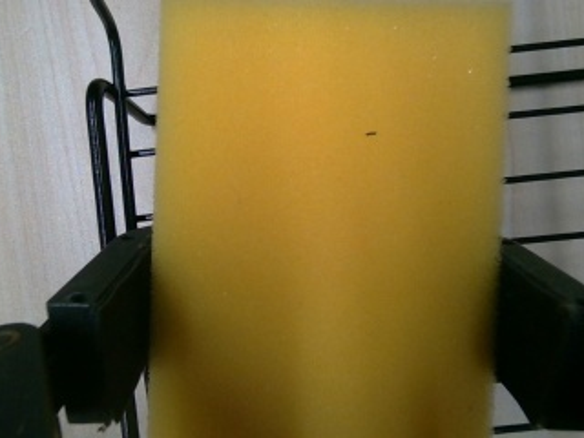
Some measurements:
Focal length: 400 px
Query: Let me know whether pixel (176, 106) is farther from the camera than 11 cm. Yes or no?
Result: No.
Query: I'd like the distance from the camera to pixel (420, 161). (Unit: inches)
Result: 2.6 in.
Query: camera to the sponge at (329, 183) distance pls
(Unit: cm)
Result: 6.4 cm.
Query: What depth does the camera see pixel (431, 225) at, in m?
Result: 0.067 m.
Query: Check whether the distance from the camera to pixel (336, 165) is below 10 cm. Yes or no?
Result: Yes.
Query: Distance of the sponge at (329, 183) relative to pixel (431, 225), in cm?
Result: 1.8 cm.
